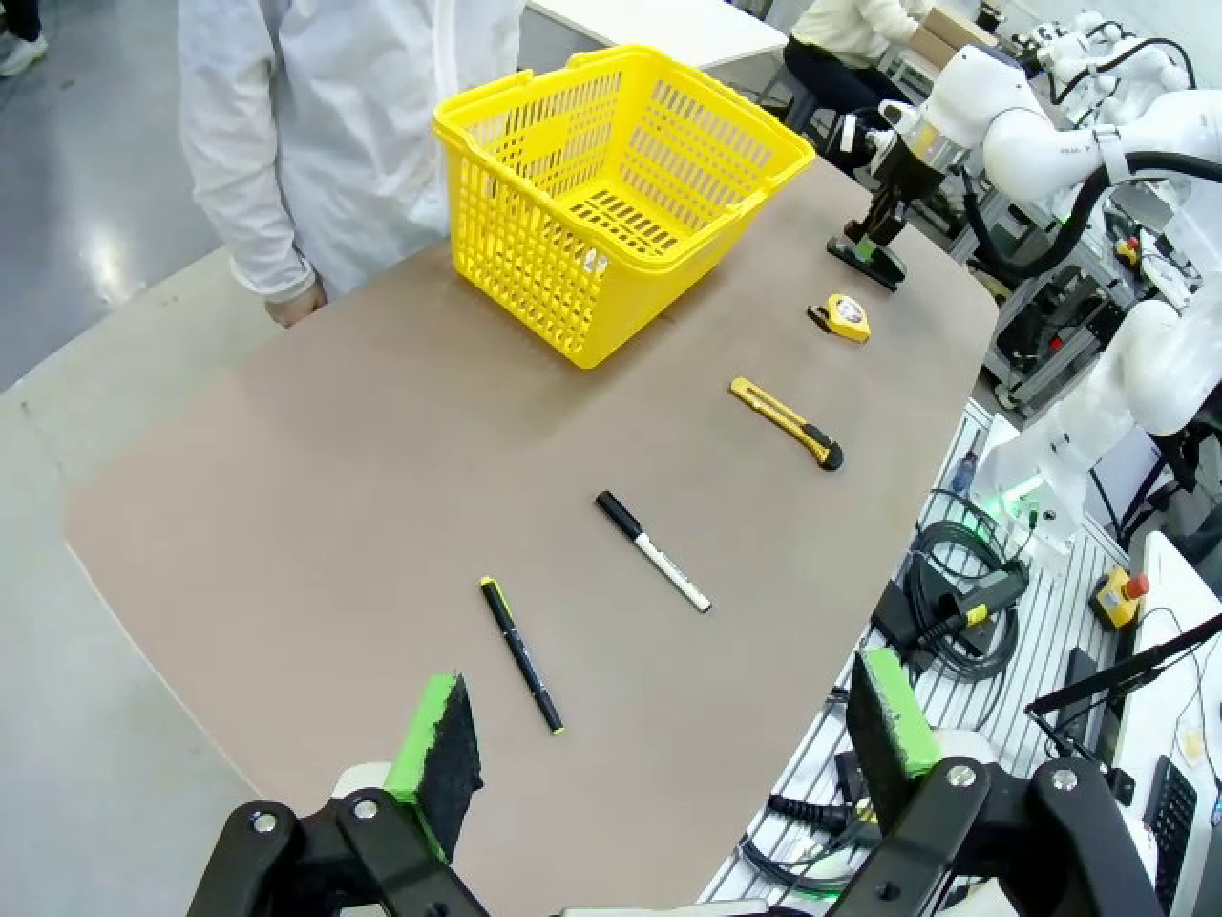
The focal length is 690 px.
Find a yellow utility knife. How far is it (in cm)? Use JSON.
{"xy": [787, 423], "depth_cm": 72.0}
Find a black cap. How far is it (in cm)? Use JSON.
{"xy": [617, 512], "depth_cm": 60.1}
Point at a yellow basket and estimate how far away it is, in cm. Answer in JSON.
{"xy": [613, 172], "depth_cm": 82.8}
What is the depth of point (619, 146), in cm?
79.7
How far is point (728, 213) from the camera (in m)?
0.568
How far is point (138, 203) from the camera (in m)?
1.713
